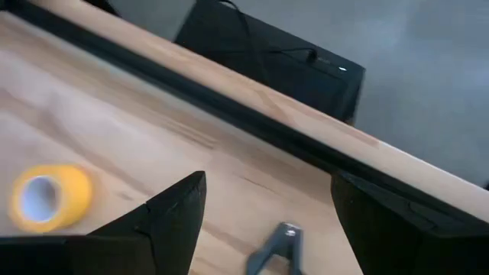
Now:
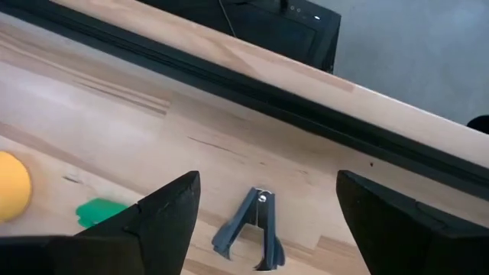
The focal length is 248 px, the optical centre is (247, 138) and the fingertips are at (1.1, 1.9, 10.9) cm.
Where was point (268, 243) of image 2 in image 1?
[293, 273]
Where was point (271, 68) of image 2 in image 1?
[306, 119]
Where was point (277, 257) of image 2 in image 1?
out of view
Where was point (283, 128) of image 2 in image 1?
[312, 171]
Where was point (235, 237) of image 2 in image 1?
[263, 266]
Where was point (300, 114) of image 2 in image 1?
[329, 161]
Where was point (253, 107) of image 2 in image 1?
[287, 150]
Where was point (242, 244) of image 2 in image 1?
[271, 273]
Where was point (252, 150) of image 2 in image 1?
[284, 189]
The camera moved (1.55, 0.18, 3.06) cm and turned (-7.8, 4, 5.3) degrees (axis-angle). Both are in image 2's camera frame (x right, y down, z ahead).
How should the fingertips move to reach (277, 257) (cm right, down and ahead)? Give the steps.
In image 1: out of view, so can't triangulate
Depth by eye: about 17.6 cm
Right of the camera = (x - centre x) * depth / focal length = (277 - 247) * 17.6 / 248 = 2.1 cm
Down from the camera = (y - centre y) * depth / focal length = (257 - 138) * 17.6 / 248 = 8.4 cm
Offset = (right, down, depth) - fingertips = (2.1, 8.4, 17.6) - (1.1, 1.9, 10.9) = (1.0, 6.5, 6.7) cm
Between the fingers? no
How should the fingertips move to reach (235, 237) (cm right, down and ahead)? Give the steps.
In image 1: (263, 266)
Lens distortion: small
Without the rotation = (263, 266) rotated by (7.8, -4, -5.3) degrees = (255, 224)
Disparity in x = 255 - 235 = 20 px
Pixels from centre = 255 - 247 = 8 px
Depth = (focal length * move right - pixels from centre * move ahead) / disparity = (248 * 1.55 - 8 * 3.06) / 20 = (384.4 - 24.48) / 20 = 359.92 / 20 = 18.0 cm
Right of the camera = (x - centre x) * depth / focal length = (235 - 247) * 18.0 / 248 = -0.9 cm
Down from the camera = (y - centre y) * depth / focal length = (237 - 138) * 18.0 / 248 = 7.2 cm
Offset = (right, down, depth) - fingertips = (-0.9, 7.2, 18.0) - (1.1, 1.9, 10.9) = (-2.0, 5.3, 7.1) cm
Between the fingers? no
